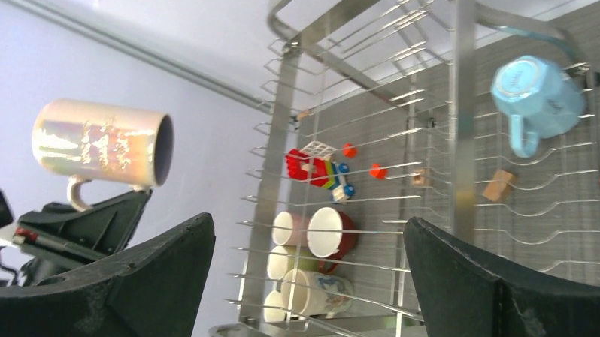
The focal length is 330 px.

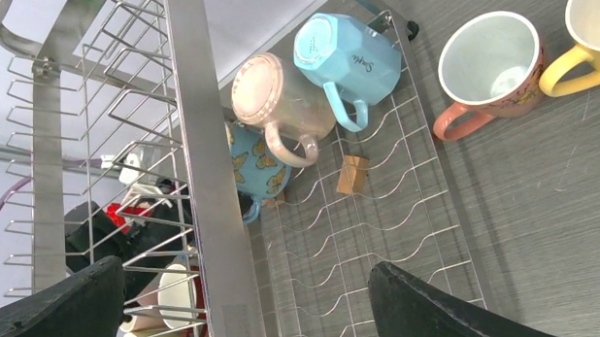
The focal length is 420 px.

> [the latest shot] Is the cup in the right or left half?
right
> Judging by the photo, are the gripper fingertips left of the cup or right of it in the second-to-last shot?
right
